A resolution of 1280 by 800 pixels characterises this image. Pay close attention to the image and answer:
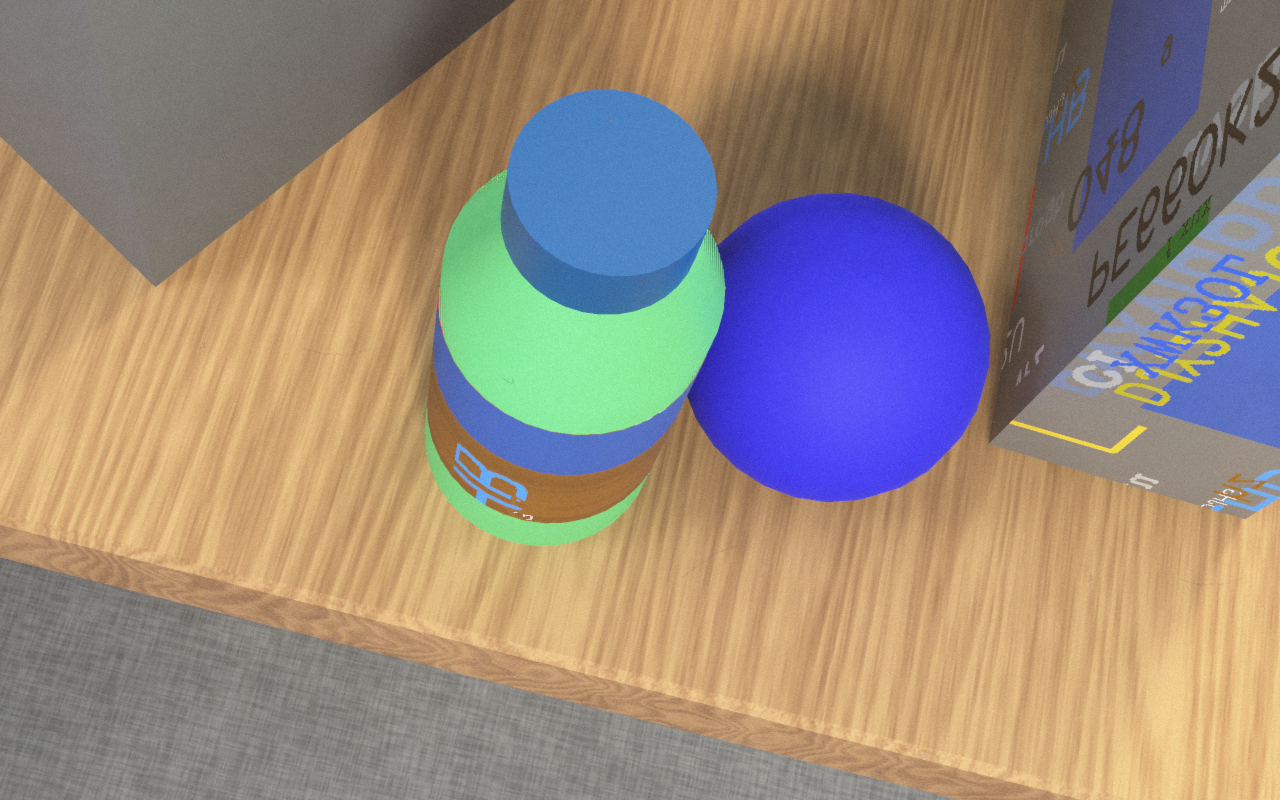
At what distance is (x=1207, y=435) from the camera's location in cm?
32.4

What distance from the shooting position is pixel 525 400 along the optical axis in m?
0.264

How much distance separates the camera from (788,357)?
0.970 ft

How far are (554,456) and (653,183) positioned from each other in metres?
0.059

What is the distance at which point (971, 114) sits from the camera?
38.2cm

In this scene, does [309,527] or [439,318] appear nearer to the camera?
[439,318]

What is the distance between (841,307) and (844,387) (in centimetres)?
1.4

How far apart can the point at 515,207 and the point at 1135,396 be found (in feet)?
0.452

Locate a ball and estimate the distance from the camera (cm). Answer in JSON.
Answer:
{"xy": [841, 348], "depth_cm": 29.3}

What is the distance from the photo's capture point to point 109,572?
0.333 m

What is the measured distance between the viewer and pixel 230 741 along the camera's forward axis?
93.7 cm

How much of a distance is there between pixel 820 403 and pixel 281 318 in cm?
11.2

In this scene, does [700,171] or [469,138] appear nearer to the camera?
[700,171]

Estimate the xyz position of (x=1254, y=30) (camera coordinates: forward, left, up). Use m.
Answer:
(0.265, -0.096, 0.058)

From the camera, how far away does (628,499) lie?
0.325 metres

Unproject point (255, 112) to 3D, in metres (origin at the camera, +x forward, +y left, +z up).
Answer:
(0.316, 0.071, 0.053)

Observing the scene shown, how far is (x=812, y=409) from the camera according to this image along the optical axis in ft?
0.973

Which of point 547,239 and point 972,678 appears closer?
point 547,239
